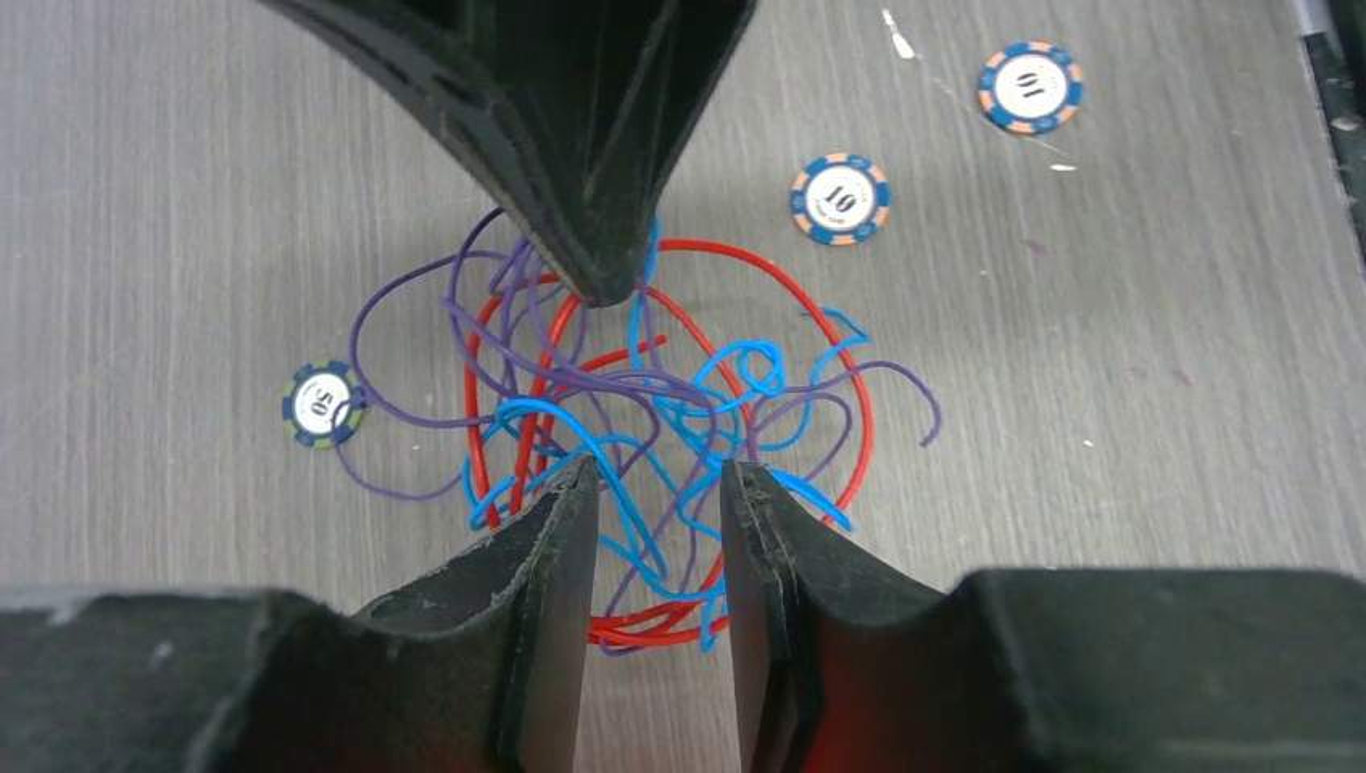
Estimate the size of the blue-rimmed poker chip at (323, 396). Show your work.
Real size ≈ 3.9 cm
Endpoints: (323, 361), (323, 448)
Size in the image = 448 - 361 = 87 px
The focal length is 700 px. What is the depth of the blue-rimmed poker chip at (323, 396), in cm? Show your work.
Depth = focal length * real size / size in the image = 700 * 3.9 / 87 = 31.4 cm
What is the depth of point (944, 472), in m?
0.270
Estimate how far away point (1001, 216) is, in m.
0.281
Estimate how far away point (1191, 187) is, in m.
0.272
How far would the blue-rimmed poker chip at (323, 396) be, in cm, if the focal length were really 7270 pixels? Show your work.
Depth = focal length * real size / size in the image = 7270 * 3.9 / 87 = 325.9 cm
